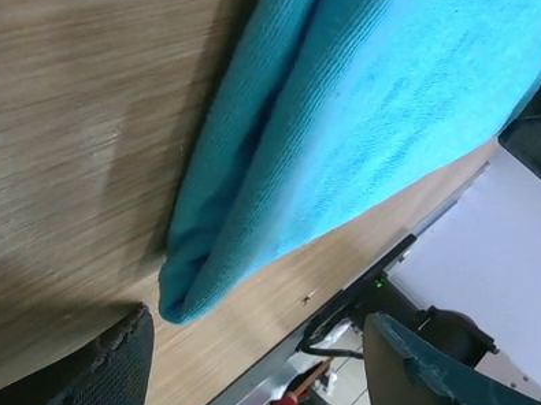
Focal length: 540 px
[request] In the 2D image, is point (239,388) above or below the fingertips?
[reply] In the 2D image, point (239,388) is below the fingertips.
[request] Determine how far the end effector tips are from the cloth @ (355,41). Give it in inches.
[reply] From the fingertips, the distance to the cloth @ (355,41) comes to 3.3 in.
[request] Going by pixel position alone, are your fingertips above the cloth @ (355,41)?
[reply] No.
